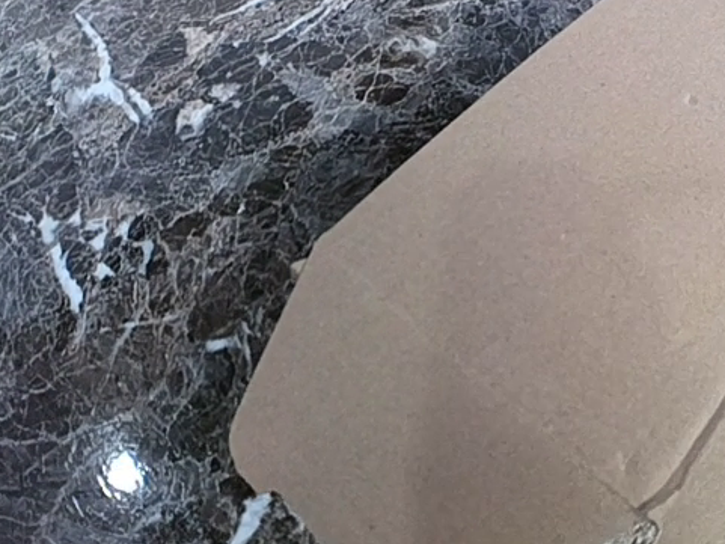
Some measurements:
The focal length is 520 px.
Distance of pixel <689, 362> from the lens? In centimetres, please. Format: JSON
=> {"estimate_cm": 8.4}
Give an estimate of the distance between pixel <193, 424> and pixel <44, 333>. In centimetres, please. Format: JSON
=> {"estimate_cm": 6.3}
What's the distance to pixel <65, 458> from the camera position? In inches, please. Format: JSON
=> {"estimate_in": 5.8}
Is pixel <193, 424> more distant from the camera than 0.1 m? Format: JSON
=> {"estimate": true}
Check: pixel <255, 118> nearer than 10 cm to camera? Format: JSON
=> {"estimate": false}
